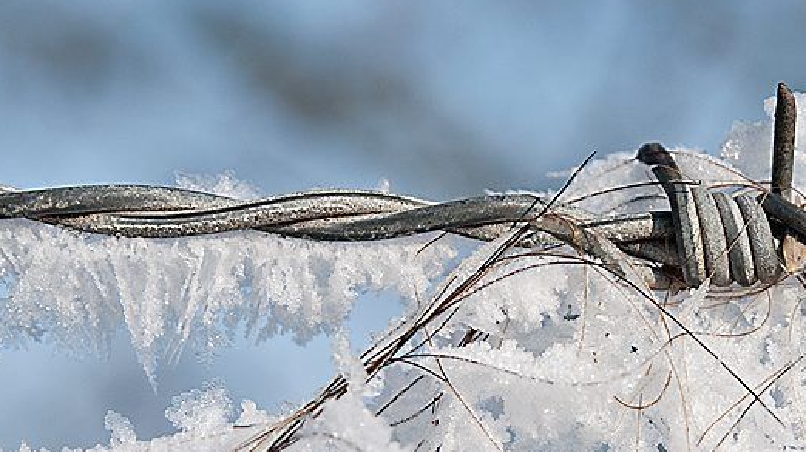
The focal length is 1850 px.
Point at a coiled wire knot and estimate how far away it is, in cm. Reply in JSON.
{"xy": [717, 229], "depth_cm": 14.9}
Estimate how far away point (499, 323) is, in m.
0.150
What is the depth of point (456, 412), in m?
0.147
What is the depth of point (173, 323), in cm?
15.0
